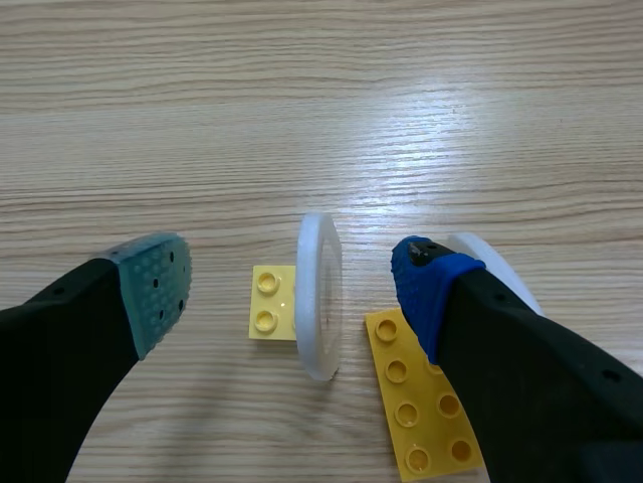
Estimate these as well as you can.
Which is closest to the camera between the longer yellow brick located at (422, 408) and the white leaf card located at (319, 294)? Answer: the white leaf card
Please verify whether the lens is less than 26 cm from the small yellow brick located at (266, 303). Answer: yes
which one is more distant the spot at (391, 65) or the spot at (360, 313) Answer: the spot at (391, 65)
